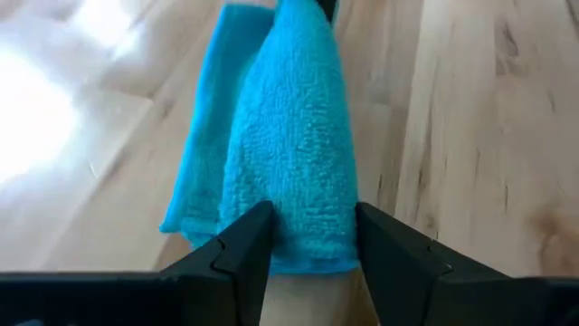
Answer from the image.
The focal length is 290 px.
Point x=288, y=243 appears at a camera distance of 9.8 cm.
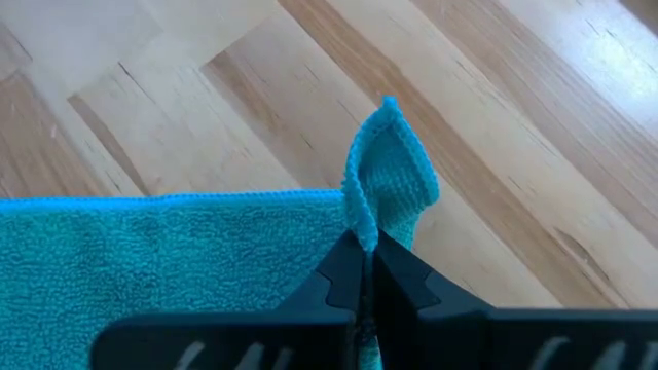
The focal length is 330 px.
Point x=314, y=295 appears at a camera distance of 6.4 cm.
